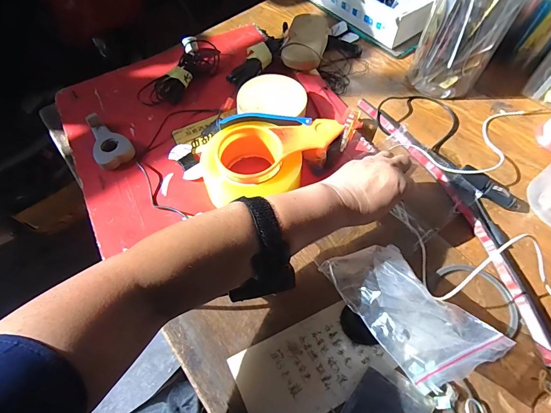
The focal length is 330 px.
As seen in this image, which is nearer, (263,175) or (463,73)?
(263,175)

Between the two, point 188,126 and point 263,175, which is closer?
point 263,175

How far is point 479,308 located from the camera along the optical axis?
1.225 ft

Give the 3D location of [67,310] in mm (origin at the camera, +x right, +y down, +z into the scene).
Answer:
(-129, 64, 193)

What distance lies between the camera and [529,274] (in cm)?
39.3

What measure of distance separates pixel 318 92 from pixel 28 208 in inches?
42.51

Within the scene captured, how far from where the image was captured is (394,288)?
32.4 centimetres

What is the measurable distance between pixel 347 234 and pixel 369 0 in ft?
1.332

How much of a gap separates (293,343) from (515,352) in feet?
0.714

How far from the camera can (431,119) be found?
0.513 m

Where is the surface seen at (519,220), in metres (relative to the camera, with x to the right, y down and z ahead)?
(0.291, 0.017, 0.430)

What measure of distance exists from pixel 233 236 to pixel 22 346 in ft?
0.498

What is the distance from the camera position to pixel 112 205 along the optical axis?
0.414m

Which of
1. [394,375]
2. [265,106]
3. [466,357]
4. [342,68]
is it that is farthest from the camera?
[342,68]

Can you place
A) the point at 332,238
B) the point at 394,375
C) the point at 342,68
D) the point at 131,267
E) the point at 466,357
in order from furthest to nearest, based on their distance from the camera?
the point at 342,68, the point at 332,238, the point at 394,375, the point at 466,357, the point at 131,267

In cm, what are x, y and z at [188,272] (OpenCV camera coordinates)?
(-6.6, 5.0, 24.3)

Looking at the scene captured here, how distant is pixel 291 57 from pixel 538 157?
0.369 m

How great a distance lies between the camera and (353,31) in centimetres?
61.7

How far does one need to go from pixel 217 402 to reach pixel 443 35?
52.4 centimetres

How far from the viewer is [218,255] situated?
25.6 centimetres

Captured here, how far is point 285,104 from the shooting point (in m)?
0.470

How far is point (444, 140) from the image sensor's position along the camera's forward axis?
49.2 cm

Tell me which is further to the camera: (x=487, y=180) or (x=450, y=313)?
(x=487, y=180)
